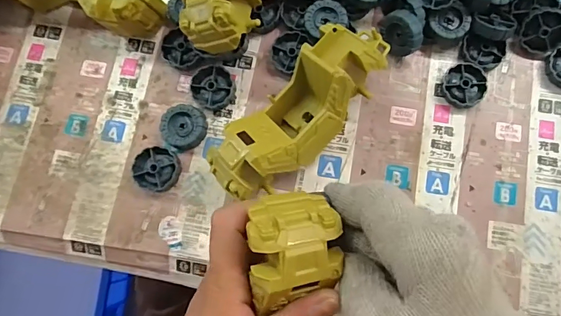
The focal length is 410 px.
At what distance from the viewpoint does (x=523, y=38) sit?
341 mm

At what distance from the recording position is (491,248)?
32.5cm

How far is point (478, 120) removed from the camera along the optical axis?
1.128 feet

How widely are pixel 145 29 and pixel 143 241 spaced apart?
18.8 cm

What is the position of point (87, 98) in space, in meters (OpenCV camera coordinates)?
(-0.176, -0.056, 0.408)

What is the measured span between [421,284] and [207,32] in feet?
0.80

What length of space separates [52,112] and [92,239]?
0.13 meters

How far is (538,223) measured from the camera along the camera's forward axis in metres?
0.32

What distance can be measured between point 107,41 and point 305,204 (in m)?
0.28

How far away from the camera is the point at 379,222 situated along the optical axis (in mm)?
215

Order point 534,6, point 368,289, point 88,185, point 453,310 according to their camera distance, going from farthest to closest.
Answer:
point 88,185 > point 534,6 > point 368,289 > point 453,310

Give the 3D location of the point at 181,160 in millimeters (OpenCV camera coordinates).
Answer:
(-84, 2, 378)

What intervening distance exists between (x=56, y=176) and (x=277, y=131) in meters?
0.21

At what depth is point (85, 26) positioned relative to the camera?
42.5cm

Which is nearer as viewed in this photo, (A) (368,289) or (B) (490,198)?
(A) (368,289)

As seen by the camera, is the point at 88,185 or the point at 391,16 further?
the point at 88,185

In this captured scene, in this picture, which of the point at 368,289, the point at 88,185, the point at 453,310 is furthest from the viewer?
the point at 88,185

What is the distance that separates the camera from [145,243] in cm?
37.4

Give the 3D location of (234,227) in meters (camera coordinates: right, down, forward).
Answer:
(-0.025, 0.040, 0.244)

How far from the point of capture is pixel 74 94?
41.1cm

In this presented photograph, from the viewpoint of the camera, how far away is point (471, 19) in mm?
335

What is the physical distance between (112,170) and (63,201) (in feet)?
0.16
